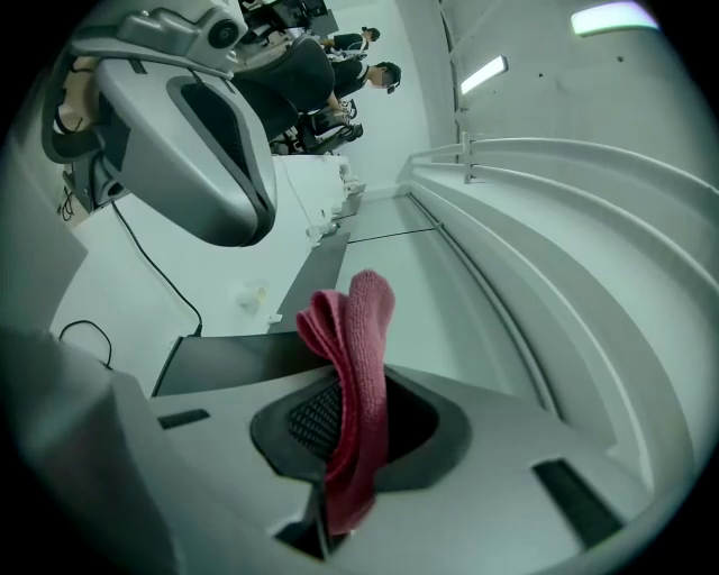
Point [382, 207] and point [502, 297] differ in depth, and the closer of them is point [502, 297].
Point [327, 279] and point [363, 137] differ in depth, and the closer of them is point [327, 279].
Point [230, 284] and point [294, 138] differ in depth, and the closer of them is point [230, 284].
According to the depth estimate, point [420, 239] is 1.45 m from the camera.
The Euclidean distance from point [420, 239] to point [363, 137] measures 2.92 m.
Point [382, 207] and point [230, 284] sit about 2.54 m from each other.
